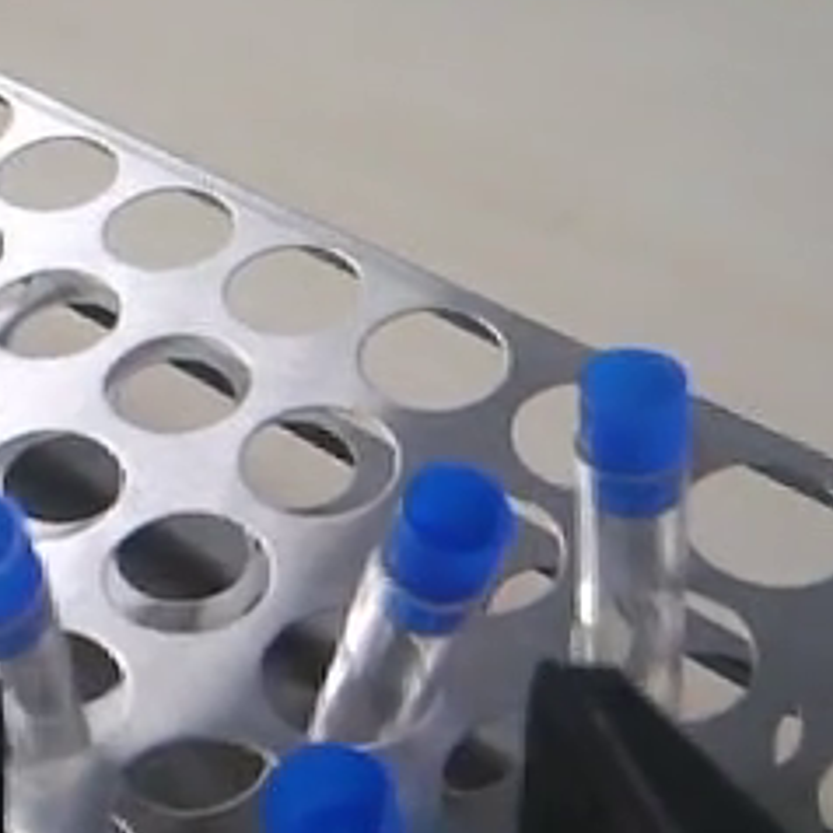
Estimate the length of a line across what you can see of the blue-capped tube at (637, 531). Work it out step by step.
True size ≈ 1.1 cm
Endpoints: (574, 530), (682, 532)
Size in pixels = √((682 - 574)² + (532 - 530)²) = 108 px
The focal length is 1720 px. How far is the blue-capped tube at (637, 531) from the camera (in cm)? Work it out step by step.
Distance = focal length · true size / size in pixels = 1720 · 1.1 / 108 = 17.5 cm
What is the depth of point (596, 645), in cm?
19.5
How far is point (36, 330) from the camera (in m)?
0.268
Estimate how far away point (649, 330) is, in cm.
39.0
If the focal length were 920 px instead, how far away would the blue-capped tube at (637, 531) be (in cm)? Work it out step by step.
Distance = focal length · true size / size in pixels = 920 · 1.1 / 108 = 9.4 cm
